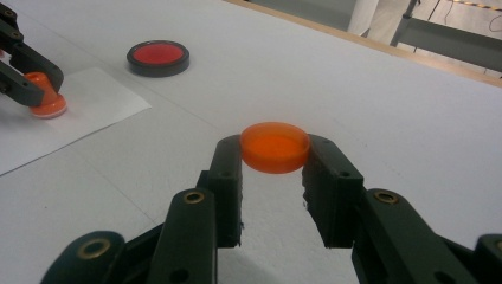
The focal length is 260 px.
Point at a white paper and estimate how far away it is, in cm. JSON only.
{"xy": [103, 103], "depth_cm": 23.8}
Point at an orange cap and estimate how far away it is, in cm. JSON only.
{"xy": [51, 109], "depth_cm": 21.2}
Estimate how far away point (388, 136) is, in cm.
23.7
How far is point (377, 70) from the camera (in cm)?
33.4
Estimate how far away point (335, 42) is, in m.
0.393
